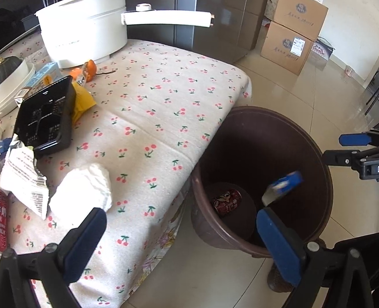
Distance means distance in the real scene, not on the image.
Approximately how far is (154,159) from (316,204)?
0.290m

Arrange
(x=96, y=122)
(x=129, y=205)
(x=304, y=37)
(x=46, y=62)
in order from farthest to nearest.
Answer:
(x=304, y=37) → (x=46, y=62) → (x=96, y=122) → (x=129, y=205)

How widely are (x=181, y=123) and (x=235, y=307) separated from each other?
0.491 m

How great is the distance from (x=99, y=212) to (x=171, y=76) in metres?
0.276

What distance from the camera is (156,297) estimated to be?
0.344 m

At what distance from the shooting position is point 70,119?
19.2cm

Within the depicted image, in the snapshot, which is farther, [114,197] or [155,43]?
[155,43]

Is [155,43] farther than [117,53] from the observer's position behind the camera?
Yes

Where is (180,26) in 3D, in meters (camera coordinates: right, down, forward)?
(-0.022, -0.384, 0.440)

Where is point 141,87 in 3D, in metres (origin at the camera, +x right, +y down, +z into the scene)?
(-0.079, -0.112, 0.278)

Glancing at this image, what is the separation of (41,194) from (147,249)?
5.56 inches

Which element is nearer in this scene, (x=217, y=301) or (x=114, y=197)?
(x=114, y=197)

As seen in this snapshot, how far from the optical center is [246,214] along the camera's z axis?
48.6 centimetres

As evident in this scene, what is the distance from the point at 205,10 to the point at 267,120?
379mm

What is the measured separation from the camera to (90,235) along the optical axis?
77 millimetres

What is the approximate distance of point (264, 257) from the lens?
0.613 feet

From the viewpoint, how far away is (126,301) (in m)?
0.326

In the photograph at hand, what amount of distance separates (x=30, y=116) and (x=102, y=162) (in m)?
0.180

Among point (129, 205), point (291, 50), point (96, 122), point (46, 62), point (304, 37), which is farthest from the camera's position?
point (291, 50)

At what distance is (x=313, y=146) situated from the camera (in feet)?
0.935

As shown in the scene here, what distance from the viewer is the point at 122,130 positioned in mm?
218

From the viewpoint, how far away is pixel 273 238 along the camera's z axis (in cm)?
8.2

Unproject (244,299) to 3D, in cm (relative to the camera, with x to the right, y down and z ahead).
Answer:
(16.0, 40.0, 35.5)
